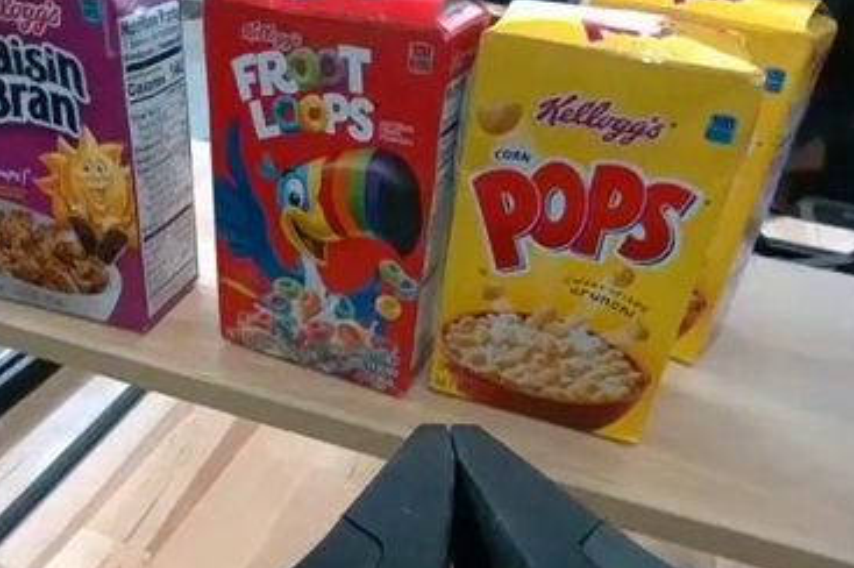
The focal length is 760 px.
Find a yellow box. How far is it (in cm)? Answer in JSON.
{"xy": [617, 101], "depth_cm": 19.5}
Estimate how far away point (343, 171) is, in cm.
22.1
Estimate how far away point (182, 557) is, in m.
0.372
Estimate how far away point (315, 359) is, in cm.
26.1
